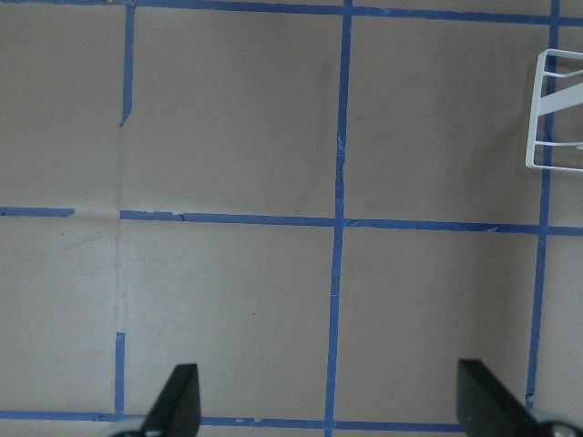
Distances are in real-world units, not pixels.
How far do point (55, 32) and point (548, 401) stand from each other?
71.2cm

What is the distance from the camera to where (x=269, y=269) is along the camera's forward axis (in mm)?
488

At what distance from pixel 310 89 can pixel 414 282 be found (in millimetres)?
251

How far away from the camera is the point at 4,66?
0.471 meters

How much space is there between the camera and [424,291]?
1.615 ft

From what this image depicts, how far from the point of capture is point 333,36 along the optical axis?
47.6cm

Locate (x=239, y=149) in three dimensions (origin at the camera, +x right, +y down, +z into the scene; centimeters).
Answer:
(-6.2, -7.8, 48.1)

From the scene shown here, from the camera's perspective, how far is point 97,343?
0.490m

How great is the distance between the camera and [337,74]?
1.567 ft

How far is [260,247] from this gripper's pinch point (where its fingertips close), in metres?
0.331

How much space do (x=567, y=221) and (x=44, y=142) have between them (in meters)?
0.605

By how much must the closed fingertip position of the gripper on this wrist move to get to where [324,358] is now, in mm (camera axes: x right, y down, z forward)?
(25, 106, 335)

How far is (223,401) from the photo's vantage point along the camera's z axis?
19.51 inches

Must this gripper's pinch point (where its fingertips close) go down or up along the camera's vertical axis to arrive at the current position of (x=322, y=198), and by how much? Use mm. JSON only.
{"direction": "up", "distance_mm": 81}

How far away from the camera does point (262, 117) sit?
47.9 centimetres

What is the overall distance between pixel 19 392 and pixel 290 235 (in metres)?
0.366

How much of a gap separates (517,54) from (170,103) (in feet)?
1.302

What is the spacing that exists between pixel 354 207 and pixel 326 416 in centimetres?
24.9

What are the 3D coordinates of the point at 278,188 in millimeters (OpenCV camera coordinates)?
(-17, -35, 483)

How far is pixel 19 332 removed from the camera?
48.8 centimetres

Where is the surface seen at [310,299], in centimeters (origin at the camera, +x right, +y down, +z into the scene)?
(1.9, 9.3, 49.1)

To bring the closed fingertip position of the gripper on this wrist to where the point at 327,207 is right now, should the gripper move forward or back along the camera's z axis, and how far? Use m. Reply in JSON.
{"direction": "forward", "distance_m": 0.325}
